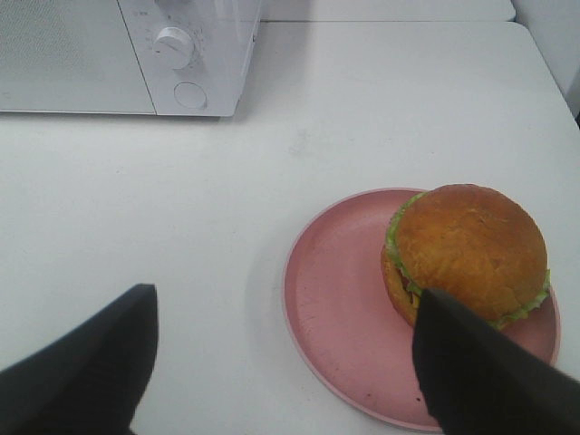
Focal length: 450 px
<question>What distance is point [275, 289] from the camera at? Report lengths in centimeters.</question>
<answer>Depth: 39.6 centimeters.</answer>
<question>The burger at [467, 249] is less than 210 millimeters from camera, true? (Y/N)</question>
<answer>N</answer>
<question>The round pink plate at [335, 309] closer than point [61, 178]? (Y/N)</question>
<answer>Y</answer>
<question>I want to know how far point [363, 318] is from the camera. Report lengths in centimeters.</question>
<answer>37.1 centimeters or so.</answer>
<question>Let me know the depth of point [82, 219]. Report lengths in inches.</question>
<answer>I'd estimate 17.9 inches.</answer>
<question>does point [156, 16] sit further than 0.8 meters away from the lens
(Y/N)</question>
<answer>N</answer>
